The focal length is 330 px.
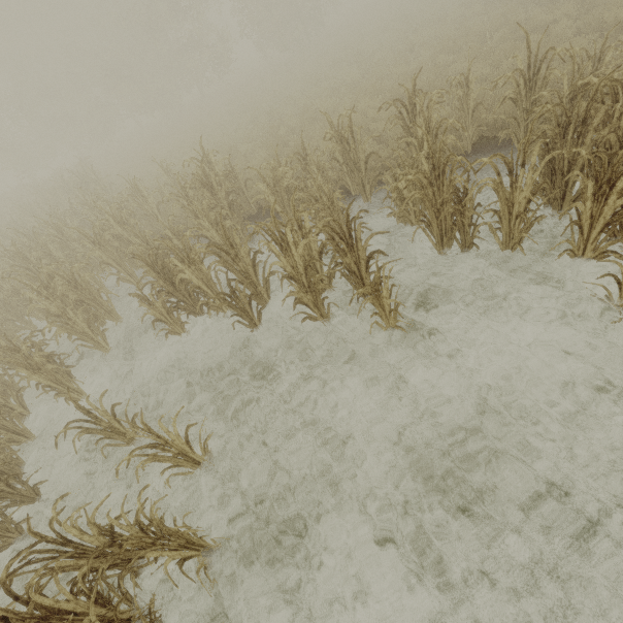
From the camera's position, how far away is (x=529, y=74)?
5.02m

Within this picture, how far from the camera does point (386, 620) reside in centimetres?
291

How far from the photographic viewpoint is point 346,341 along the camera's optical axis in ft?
16.4

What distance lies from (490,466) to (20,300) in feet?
36.3

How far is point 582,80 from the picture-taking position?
12.8 ft

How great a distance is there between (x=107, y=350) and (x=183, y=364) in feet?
7.21

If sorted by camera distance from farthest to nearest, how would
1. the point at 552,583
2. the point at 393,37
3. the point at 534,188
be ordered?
the point at 393,37 > the point at 534,188 > the point at 552,583

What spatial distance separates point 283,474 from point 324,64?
22224 millimetres

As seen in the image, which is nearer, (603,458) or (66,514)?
(603,458)

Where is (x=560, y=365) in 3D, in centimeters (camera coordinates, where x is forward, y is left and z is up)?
(372, -282, -61)

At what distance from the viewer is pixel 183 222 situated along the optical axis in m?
9.48

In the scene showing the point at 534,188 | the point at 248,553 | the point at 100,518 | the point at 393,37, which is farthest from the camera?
the point at 393,37

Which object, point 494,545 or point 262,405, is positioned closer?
point 494,545

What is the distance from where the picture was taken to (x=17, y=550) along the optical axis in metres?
4.67

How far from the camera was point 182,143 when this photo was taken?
1805 centimetres

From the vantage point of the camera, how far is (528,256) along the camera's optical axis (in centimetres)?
480

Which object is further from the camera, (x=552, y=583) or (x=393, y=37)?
(x=393, y=37)

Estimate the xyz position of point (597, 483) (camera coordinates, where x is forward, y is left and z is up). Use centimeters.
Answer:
(299, -261, -156)

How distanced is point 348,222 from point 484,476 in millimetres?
3174

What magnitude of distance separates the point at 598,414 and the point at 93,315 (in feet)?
28.8

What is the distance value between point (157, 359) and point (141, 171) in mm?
14229

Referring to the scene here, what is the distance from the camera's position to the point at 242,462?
14.2 feet
